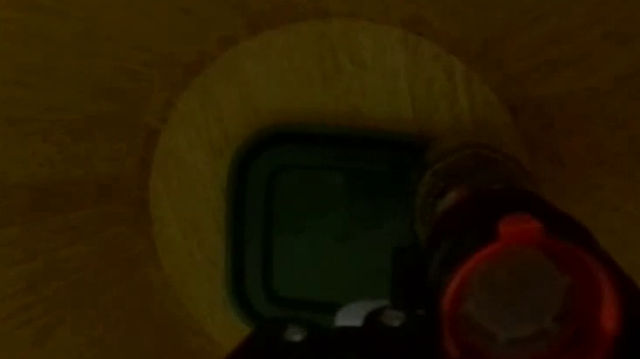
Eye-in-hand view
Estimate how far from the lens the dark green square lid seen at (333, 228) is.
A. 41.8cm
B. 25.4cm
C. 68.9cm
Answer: B.
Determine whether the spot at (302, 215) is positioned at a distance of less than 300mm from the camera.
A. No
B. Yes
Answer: B.
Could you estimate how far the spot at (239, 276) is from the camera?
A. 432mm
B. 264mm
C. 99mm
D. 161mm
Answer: B.
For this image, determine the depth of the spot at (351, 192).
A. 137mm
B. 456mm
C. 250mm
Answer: C.
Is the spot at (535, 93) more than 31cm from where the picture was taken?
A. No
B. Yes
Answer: A.
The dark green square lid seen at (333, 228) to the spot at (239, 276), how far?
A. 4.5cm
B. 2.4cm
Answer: A.
